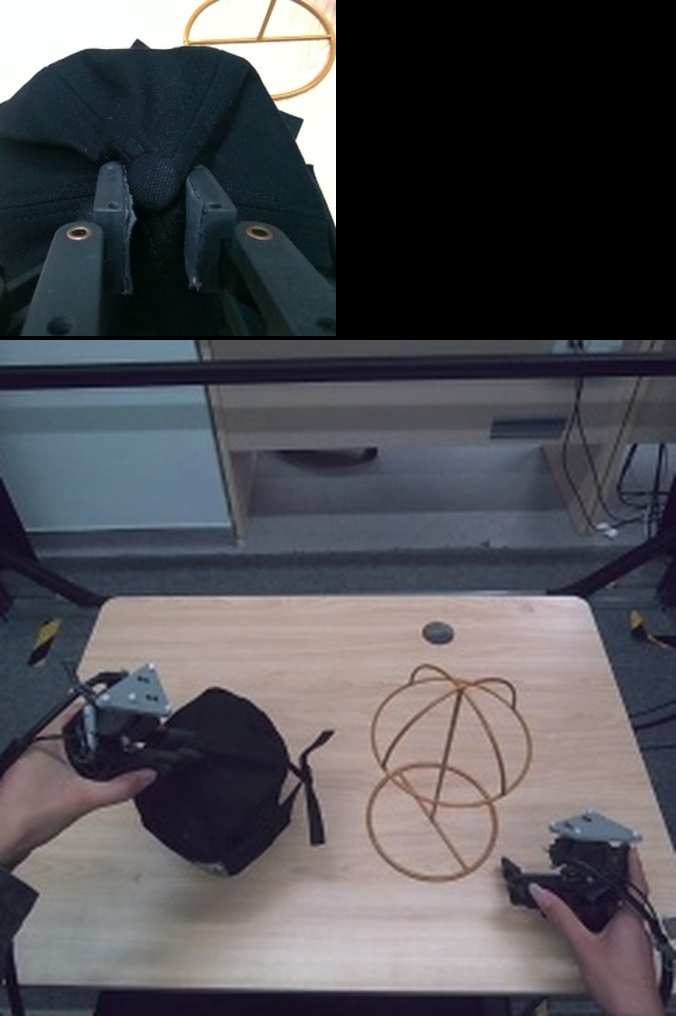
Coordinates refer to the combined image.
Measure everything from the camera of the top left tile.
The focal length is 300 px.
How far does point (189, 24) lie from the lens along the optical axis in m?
0.358

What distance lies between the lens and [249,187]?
0.122 m

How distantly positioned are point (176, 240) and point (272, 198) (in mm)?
44

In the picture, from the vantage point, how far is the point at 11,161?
12.7 centimetres

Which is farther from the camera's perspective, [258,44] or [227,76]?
[258,44]

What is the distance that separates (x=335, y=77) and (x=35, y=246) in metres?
0.334

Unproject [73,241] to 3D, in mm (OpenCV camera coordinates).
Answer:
(-22, 17, 68)

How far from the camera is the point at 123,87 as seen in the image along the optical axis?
0.420ft

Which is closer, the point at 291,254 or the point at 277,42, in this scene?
the point at 291,254

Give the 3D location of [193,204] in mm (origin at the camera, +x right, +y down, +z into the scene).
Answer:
(7, 11, 90)

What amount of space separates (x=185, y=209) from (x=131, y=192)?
0.018 m

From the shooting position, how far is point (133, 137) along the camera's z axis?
11.1 centimetres

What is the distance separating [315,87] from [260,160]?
23.8cm

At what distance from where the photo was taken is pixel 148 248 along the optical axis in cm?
9.9

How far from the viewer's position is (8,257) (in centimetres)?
11.4

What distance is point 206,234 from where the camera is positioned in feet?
0.271

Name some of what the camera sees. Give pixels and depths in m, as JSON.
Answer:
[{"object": "black cap", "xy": [153, 133], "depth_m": 0.111}]

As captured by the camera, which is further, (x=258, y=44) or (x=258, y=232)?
(x=258, y=44)
